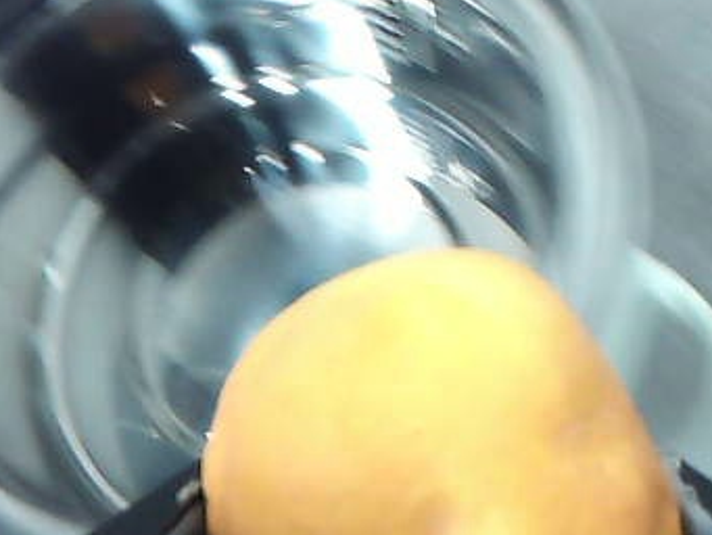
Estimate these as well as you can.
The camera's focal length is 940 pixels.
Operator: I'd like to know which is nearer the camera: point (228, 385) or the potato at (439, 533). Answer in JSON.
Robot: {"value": "potato at (439, 533)"}
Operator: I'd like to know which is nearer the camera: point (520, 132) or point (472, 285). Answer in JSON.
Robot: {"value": "point (472, 285)"}
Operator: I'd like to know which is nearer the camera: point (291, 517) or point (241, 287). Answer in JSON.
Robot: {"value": "point (291, 517)"}
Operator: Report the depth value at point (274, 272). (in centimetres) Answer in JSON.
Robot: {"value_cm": 38.3}
